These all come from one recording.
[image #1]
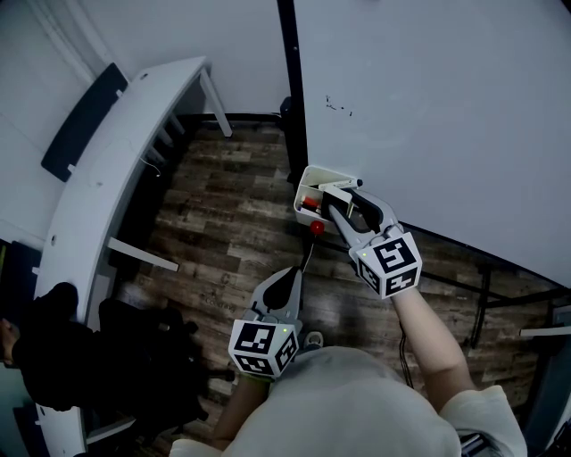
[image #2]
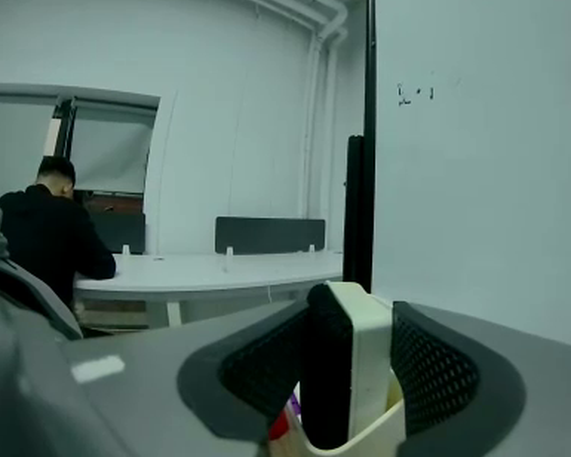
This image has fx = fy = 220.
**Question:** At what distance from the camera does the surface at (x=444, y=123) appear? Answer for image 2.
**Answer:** The depth is 12 cm.

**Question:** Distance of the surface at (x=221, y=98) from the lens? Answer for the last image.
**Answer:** It's about 159 cm away.

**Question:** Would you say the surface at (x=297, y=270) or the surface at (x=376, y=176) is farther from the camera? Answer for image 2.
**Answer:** Farther: the surface at (x=297, y=270)

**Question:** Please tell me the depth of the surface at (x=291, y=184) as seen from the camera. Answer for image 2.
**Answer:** Roughly 184 cm from the viewpoint.

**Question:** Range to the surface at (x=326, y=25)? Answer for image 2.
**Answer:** Looks like 155 cm.

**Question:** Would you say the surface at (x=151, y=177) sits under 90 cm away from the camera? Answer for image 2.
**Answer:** no

